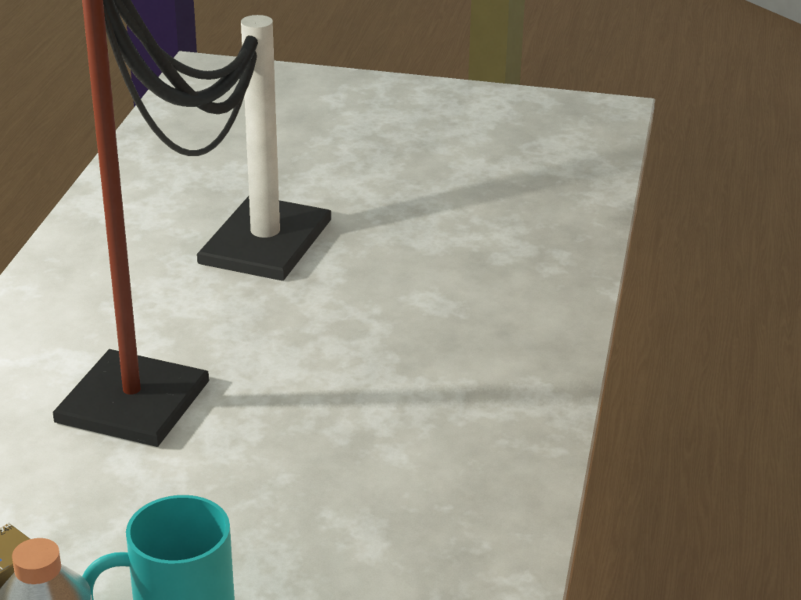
Input: Estimate depth: the spot at pixel x=431, y=333.
Options: 1.49 m | 2.53 m
Output: 1.49 m
Input: In this picture, how far from the camera is the spot at pixel x=243, y=246?
Options: 1.58 m | 0.97 m
Output: 1.58 m
Input: Does the spot at pixel x=662, y=143 or the spot at pixel x=350, y=320 sit farther from the camera?
Options: the spot at pixel x=662, y=143 | the spot at pixel x=350, y=320
Output: the spot at pixel x=662, y=143
